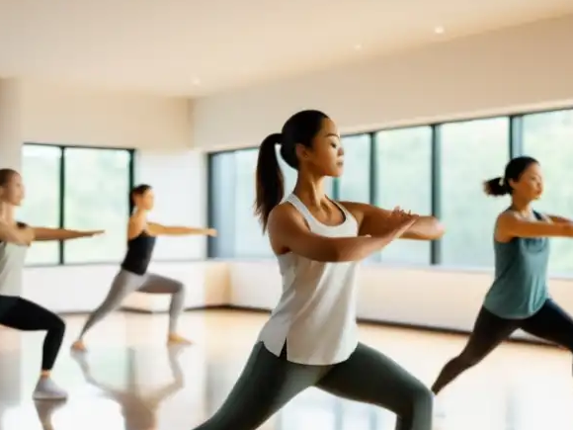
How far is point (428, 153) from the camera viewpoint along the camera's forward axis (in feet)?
28.3

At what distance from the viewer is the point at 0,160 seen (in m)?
8.98

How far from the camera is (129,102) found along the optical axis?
33.6 ft

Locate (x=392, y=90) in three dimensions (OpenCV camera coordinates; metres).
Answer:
(0.98, -1.15, 8.25)

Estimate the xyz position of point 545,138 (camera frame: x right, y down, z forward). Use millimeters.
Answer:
(2205, -648, 7676)

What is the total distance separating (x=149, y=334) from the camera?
783 cm

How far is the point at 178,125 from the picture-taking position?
1064 centimetres

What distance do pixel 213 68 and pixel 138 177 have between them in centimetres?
211

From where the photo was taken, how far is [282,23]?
692cm

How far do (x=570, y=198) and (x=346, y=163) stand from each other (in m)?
2.77

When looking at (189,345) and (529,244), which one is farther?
(189,345)

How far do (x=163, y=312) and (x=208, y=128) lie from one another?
228cm

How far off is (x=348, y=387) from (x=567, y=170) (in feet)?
18.4

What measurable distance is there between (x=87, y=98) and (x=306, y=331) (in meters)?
8.02

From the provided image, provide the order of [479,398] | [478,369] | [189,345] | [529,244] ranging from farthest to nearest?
[189,345] > [478,369] > [479,398] > [529,244]

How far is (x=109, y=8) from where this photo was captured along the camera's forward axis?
6311mm

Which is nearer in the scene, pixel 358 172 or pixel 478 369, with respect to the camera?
pixel 478 369

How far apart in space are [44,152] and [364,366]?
7.87m

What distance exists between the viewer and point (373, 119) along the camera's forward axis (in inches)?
332

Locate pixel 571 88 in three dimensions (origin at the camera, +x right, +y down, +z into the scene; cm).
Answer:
(215, -96, 683)

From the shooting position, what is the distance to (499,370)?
19.5 feet

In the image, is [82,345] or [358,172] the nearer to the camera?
[82,345]

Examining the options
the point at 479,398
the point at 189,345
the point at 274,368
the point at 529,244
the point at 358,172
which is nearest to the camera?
the point at 274,368
